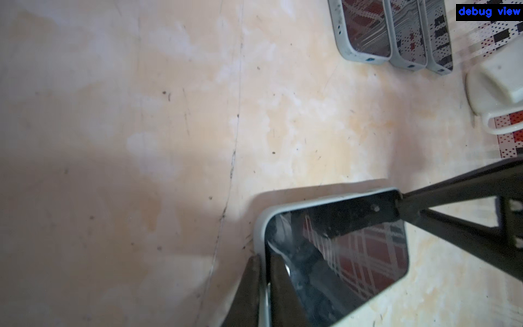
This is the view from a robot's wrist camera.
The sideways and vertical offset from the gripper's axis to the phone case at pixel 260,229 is 0.002 metres to the left and 0.012 metres up.
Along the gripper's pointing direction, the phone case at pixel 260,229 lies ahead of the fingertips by 0.012 metres.
